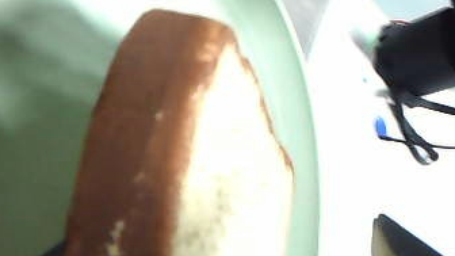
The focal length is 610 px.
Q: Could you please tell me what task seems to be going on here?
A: Handling food on a dish
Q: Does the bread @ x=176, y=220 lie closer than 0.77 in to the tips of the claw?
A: No.
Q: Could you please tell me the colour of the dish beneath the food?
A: The dish is pale green.
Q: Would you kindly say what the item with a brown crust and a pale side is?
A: It looks like a piece of bread.
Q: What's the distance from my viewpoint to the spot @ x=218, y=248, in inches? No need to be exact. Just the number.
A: 4
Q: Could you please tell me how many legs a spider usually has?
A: A spider usually has eight legs.
